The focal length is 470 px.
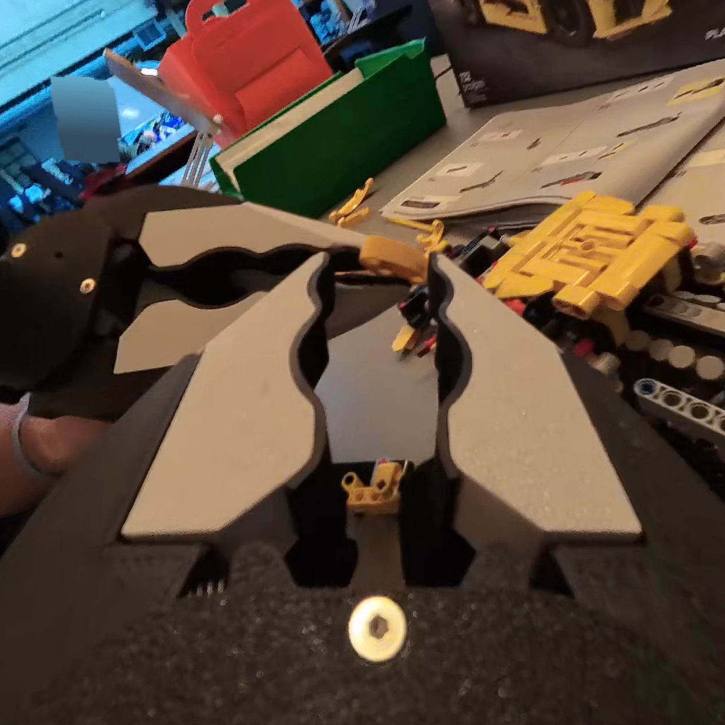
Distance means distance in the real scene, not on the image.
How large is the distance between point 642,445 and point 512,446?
0.021m

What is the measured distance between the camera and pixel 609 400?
82 millimetres

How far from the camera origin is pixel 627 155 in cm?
27.1

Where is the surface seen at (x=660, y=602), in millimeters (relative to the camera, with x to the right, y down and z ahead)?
(36, 28, 57)

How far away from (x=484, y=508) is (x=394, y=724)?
0.030 metres

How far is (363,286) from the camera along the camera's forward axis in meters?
0.151

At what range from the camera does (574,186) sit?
26.8cm

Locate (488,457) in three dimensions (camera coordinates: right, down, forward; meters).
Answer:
(0.020, 0.014, 0.074)

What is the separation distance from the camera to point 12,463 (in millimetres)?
321

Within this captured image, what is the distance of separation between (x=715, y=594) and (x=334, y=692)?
4.6cm

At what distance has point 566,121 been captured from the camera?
0.389 meters

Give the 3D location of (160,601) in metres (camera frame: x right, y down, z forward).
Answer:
(-0.023, 0.027, 0.061)

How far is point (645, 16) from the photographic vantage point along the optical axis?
13.71 inches

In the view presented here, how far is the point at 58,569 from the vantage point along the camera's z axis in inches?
2.55

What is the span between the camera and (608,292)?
0.149 meters
